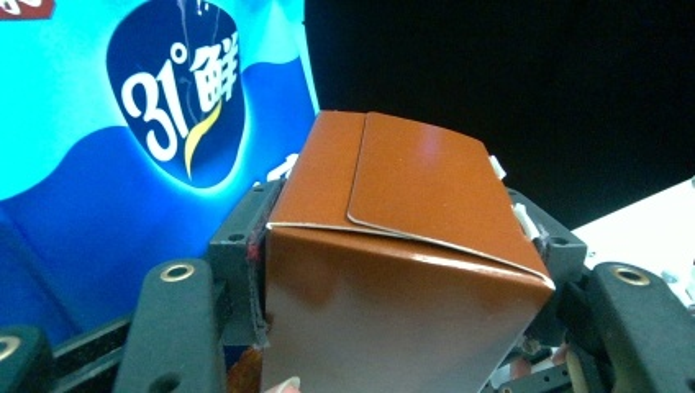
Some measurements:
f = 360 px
Q1. the depth at the blue snack packet at <99, 164>?
A1. Somewhere near 8.6 centimeters.

Q2. How far off is the spot at pixel <223, 31> from whoever took this picture?
A2. That's 13.0 centimeters.

Q3. From the camera's point of view, is the spot at pixel <204, 131> more than 20 centimeters away? Reply YES or NO.
A3. NO

Q4. Please tell me the depth of the spot at pixel <163, 241> as seen from the camera.
A4. Its depth is about 10.4 centimeters.

Q5. From where the camera is, is the spot at pixel <61, 118> the more distant one compared to the spot at pixel <143, 140>? Reply YES or NO.
A5. NO

Q6. Could you work out the distance between the blue snack packet at <99, 164> and the spot at pixel <22, 49>?
A6. I get 2.7 centimeters.

